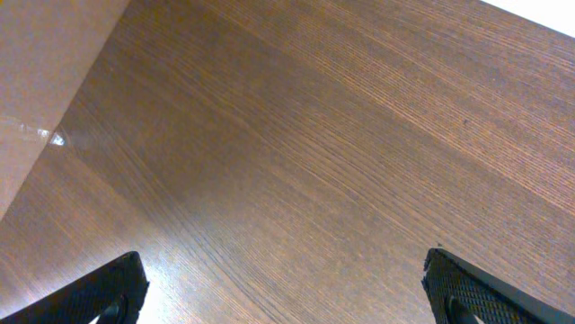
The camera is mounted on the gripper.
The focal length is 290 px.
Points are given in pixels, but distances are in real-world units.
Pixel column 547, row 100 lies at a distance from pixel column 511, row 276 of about 179 millimetres.
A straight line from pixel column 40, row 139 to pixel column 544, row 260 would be 657 millimetres long.
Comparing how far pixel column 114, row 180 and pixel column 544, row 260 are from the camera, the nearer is pixel column 544, row 260.
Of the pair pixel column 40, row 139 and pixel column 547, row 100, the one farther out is pixel column 40, row 139.
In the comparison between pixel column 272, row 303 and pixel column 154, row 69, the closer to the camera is pixel column 272, row 303.
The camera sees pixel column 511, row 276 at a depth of 281 millimetres.
